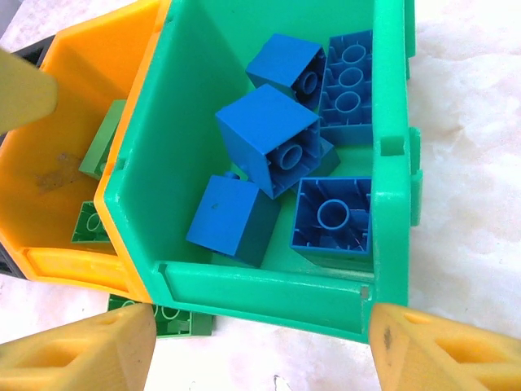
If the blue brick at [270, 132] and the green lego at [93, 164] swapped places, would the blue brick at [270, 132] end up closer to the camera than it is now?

no

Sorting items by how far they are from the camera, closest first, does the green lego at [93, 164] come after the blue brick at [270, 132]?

yes

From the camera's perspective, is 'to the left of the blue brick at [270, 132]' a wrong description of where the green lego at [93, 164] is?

no

